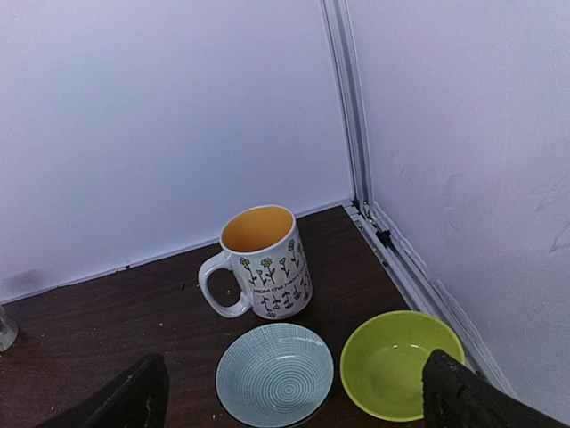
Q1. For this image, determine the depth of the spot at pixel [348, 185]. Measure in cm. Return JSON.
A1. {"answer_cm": 56.7}

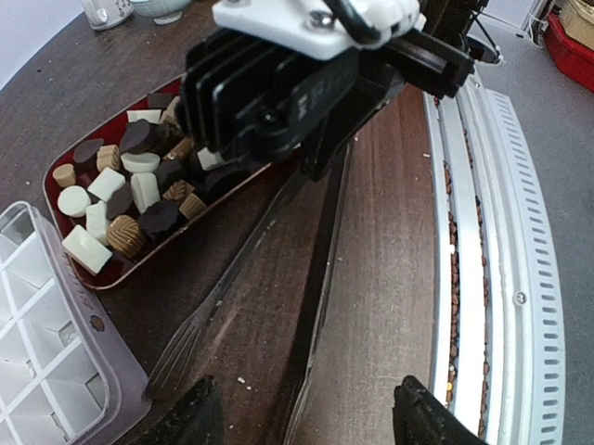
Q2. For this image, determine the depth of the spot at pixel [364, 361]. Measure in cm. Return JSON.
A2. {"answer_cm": 19.1}

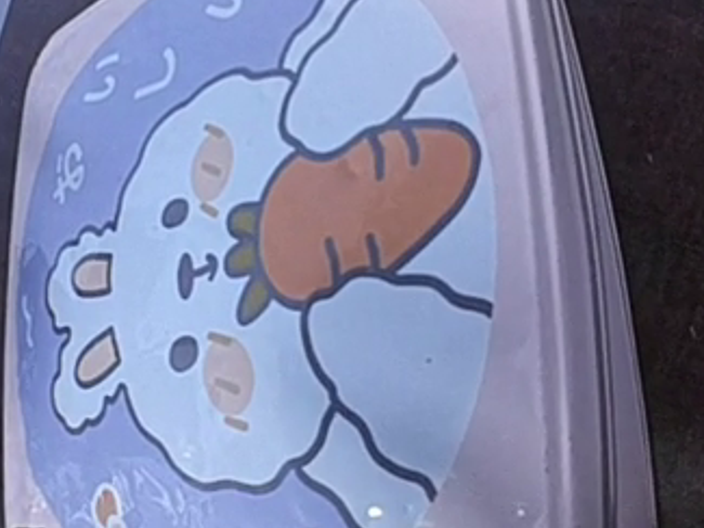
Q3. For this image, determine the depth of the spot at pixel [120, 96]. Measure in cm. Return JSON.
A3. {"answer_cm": 18.6}

